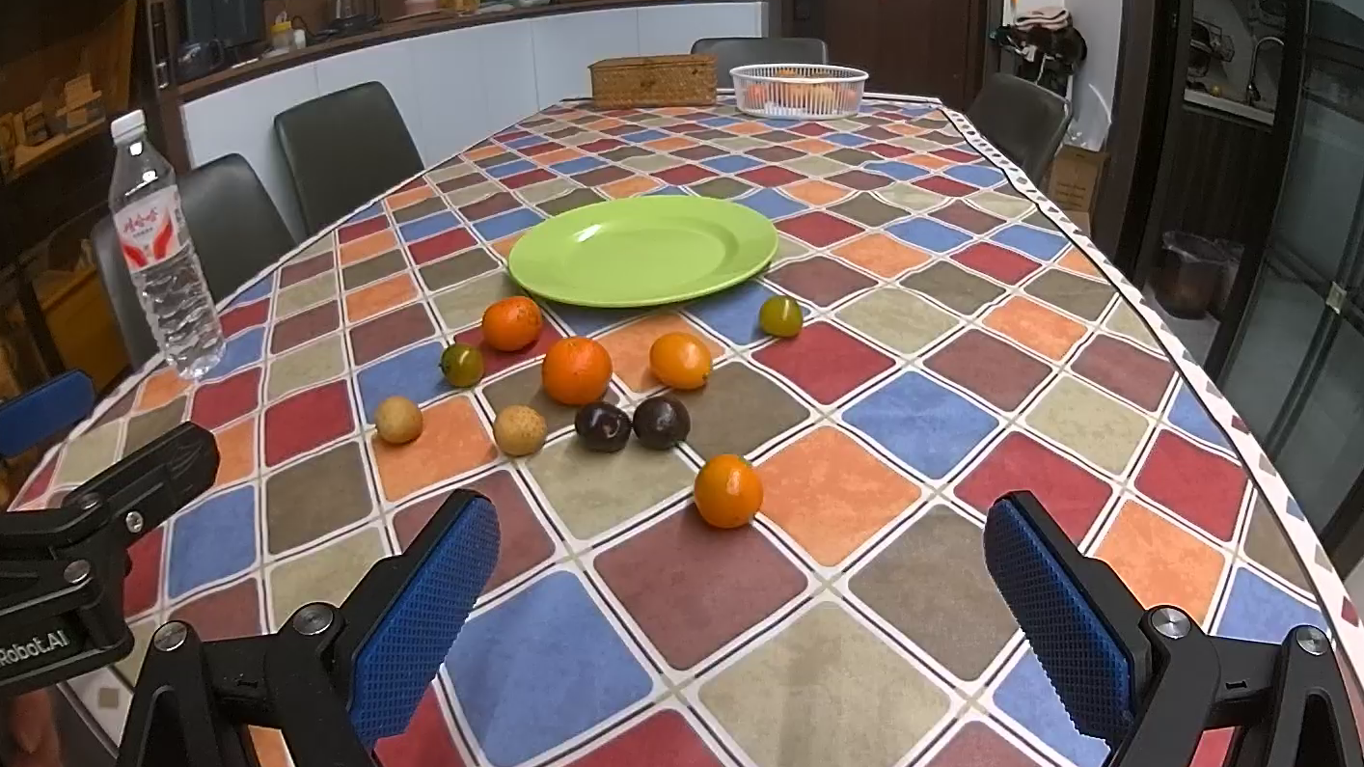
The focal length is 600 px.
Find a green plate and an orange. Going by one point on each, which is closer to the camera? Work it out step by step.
Green plate: at (639, 250), depth ≈ 49.4 cm
Orange: at (730, 489), depth ≈ 24.0 cm
Depths: 24.0 < 49.4
Closer to the camera: orange
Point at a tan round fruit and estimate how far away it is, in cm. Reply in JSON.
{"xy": [521, 428], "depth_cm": 27.7}
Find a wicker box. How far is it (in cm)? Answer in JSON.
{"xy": [623, 80], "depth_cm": 111.0}
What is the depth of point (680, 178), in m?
0.685
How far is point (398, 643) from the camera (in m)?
0.066
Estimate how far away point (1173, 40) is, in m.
1.425
